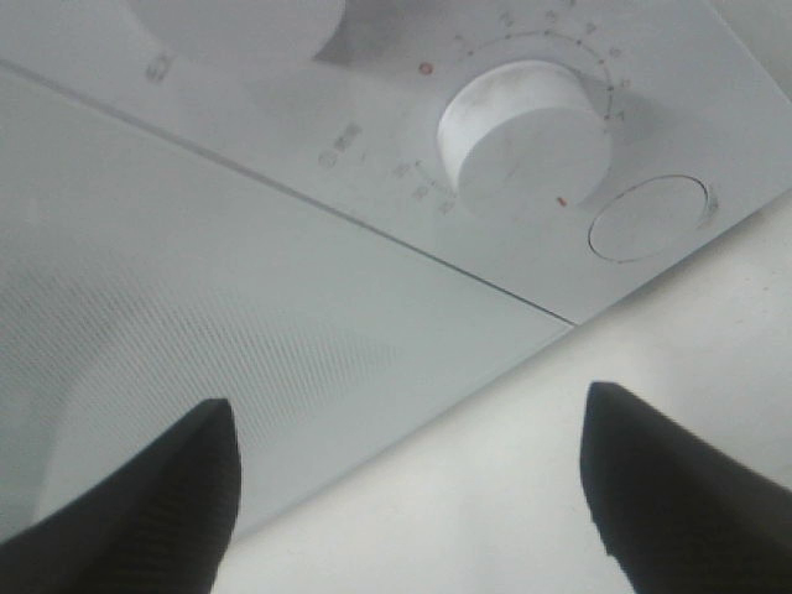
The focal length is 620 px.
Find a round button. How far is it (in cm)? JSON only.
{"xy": [646, 215], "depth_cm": 17.7}
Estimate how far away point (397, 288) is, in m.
0.19
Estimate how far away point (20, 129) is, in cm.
12.8
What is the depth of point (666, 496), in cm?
9.1
